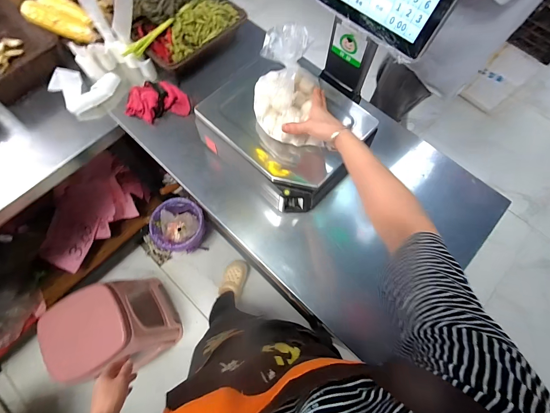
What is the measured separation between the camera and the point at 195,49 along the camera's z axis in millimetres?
880

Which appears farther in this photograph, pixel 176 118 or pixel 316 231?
pixel 316 231

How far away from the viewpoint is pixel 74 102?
816mm

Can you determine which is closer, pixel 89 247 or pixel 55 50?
pixel 55 50

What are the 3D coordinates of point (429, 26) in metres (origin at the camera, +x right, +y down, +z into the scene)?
(0.257, -0.300, 0.457)

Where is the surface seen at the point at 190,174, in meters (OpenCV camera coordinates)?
(-0.242, -0.093, 0.777)

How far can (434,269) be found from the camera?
32.0cm

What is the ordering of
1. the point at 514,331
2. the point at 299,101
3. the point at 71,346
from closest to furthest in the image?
the point at 299,101 → the point at 71,346 → the point at 514,331

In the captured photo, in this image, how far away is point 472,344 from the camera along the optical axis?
0.233m

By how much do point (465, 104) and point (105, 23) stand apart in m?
2.183

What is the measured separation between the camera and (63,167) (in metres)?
0.819

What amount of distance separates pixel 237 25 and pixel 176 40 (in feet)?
0.689

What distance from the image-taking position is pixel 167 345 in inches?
50.27

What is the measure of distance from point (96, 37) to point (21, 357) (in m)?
1.540

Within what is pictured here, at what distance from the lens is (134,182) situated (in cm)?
128.0

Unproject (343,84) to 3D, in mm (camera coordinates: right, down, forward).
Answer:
(192, -342, 765)

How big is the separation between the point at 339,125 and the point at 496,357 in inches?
15.72

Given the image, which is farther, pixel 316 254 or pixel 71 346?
pixel 71 346

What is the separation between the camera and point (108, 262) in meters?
1.421

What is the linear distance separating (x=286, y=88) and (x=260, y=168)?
18.2 centimetres

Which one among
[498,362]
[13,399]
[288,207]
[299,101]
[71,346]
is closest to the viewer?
[498,362]

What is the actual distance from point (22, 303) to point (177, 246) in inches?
28.90

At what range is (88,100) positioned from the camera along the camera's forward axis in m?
0.829
